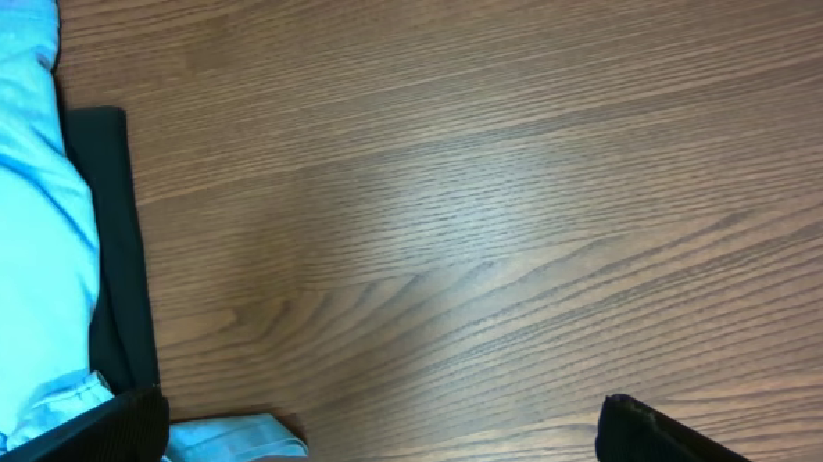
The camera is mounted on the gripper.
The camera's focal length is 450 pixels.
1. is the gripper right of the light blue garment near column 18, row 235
yes
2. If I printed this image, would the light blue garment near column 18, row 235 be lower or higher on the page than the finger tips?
The light blue garment near column 18, row 235 is higher in the image.
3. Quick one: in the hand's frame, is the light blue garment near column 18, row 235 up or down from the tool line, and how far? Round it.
Go 5 centimeters down.
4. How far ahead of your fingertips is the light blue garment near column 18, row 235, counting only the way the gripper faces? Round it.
Estimated 20 centimeters.
